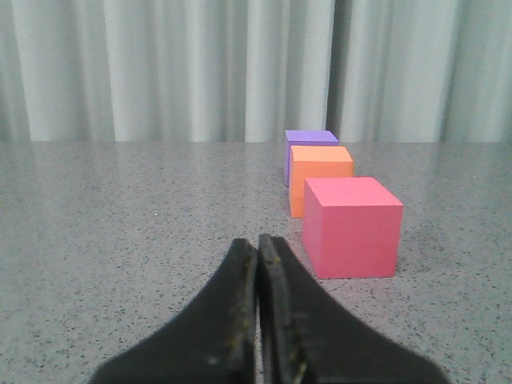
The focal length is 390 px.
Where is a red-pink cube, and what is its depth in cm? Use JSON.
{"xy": [353, 215], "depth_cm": 28.5}
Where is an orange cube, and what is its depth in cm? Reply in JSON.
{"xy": [312, 162], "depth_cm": 38.6}
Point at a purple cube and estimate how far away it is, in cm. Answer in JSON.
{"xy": [294, 138], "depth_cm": 49.0}
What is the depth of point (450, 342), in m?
0.24
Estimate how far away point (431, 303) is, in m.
0.27
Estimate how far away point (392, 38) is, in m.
0.71
